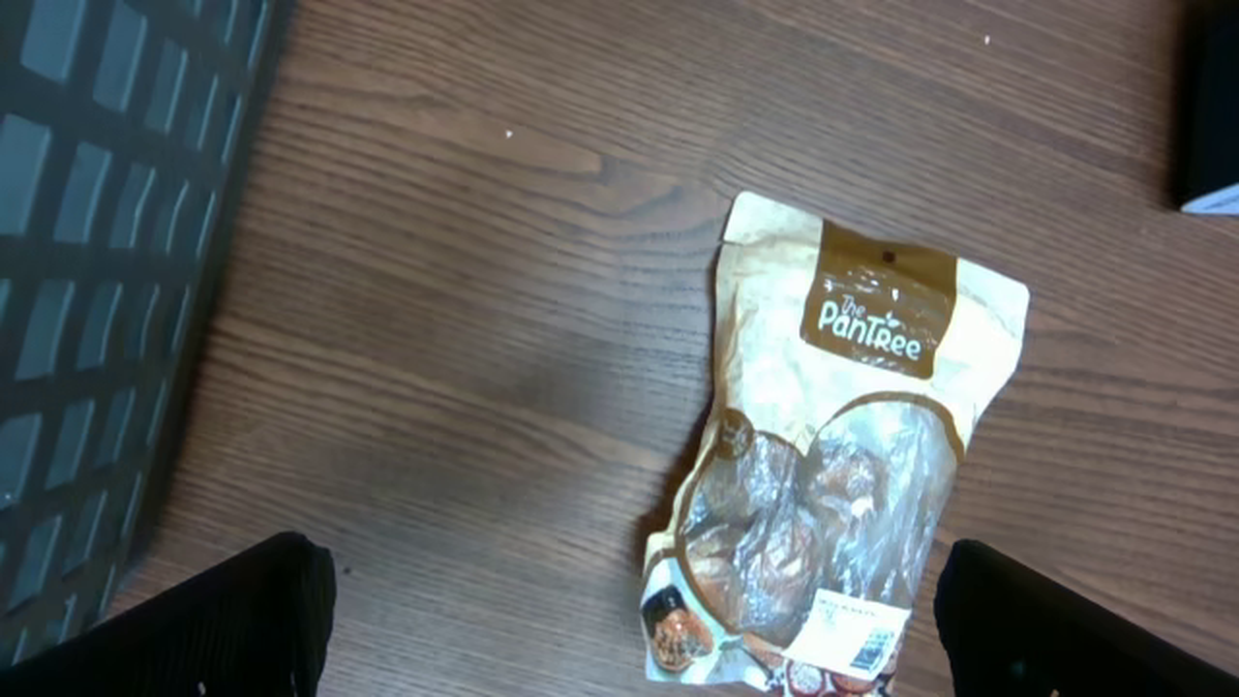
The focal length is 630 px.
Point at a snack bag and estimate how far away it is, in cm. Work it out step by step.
Pixel: (872, 328)
Edges: (702, 436), (947, 497)
Span in pixels = √((947 − 702)² + (497 − 436)²) = 252 px
Physical span ≈ 11.8 cm
Depth = focal length × physical span / span in pixels = 630 × 11.8 / 252 = 29.5 cm
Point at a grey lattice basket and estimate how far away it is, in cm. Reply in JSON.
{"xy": [136, 76], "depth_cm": 17.3}
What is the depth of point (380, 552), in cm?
29.3
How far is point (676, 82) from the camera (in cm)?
29.5
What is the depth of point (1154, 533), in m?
0.334
